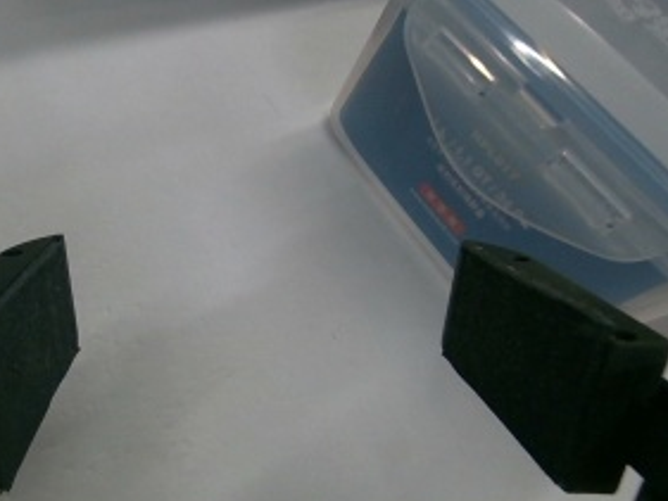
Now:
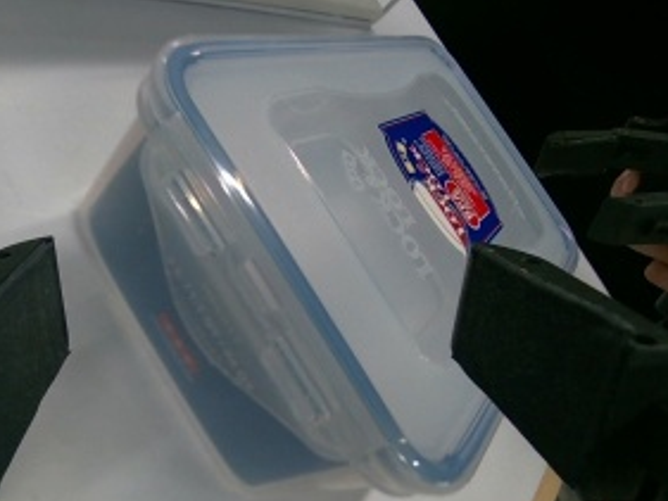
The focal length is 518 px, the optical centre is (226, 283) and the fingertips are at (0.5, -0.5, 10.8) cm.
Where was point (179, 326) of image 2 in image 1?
[444, 189]
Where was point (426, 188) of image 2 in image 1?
out of view
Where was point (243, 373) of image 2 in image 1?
[519, 211]
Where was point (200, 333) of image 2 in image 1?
[470, 184]
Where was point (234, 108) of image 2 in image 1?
out of view
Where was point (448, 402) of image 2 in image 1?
out of view
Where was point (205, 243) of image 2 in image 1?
[475, 84]
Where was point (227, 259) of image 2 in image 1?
[499, 92]
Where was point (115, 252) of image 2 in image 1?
[370, 141]
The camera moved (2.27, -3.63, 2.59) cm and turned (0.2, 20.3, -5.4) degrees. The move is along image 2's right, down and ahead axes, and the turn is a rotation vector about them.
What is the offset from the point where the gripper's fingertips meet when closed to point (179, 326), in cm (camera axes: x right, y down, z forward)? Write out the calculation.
Match in image 1: (444, 189)
Lens distortion: small
Corrected for the turn = (444, 189) rotated by (-0.2, -20.3, 5.4) degrees = (256, 209)
Parallax in y = 209 − 326 = -117 px
Pixels from centre = 209 − 283 = -74 px
Depth = (focal length × move down − pixels from centre × move ahead) ÷ parallax = (518 × (-3.63) − (-74) × 2.59) ÷ (-117) = (-1880.34 − (-191.66)) ÷ (-117) = -1688.68 ÷ (-117) = 14.4 cm
Right of the camera = (x − centre x) × depth ÷ focal length = (179 − 226) × 14.4 ÷ 518 = -1.3 cm
Down from the camera = (y − centre y) × depth ÷ focal length = (326 − 283) × 14.4 ÷ 518 = 1.2 cm
From the fingertips = (right, down, depth) − fingertips = (-1.3, 1.2, 14.4) − (0.5, -0.5, 10.8) = (-1.8, 1.7, 3.6) cm
Between the fingers? no
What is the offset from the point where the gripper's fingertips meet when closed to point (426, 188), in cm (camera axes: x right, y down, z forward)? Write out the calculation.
Match in image 1: out of view, so can't triangulate
Depth by eye ≈ 16.7 cm
Right of the camera = (x − centre x) × depth ÷ focal length = (426 − 226) × 16.7 ÷ 518 = 6.4 cm
Down from the camera = (y − centre y) × depth ÷ focal length = (188 − 283) × 16.7 ÷ 518 = -3.1 cm
From the fingertips = (right, down, depth) − fingertips = (6.4, -3.1, 16.7) − (0.5, -0.5, 10.8) = (5.9, -2.6, 5.9) cm
Between the fingers? no
